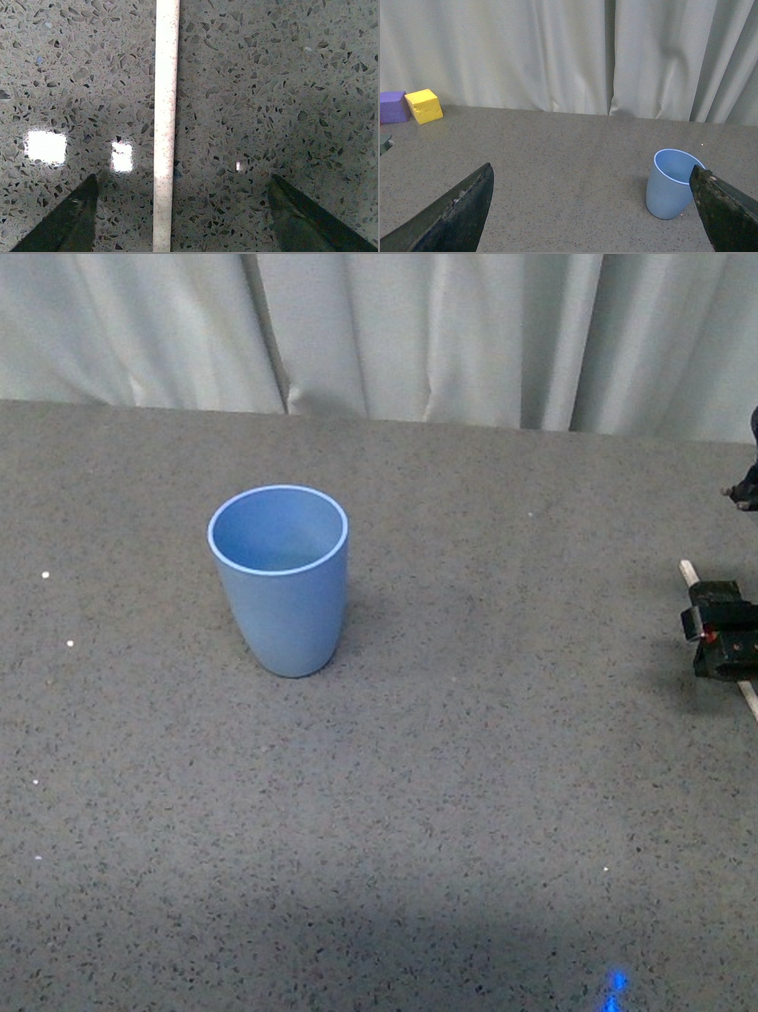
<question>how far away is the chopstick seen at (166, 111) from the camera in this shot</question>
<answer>95 millimeters</answer>
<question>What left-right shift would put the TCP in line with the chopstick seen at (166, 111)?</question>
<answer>3 millimeters to the left</answer>
